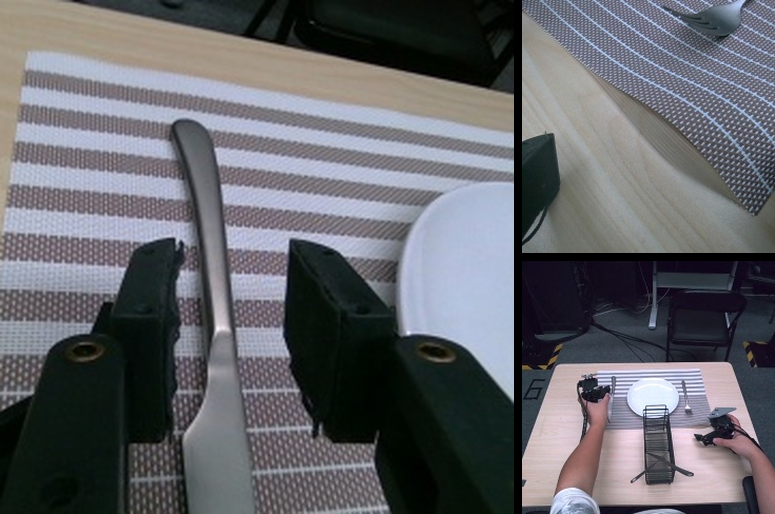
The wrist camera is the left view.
In the real scene, the silver knife near (x=200, y=170) and the striped placemat near (x=95, y=161) are separated by 0.044 m, point to point.
The distance between the lens and the striped placemat near (x=95, y=161) is 0.187 m.
From the lens, the point at (x=80, y=174) is about 0.180 m away.
From the lens, the silver knife near (x=200, y=170) is about 0.198 m away.
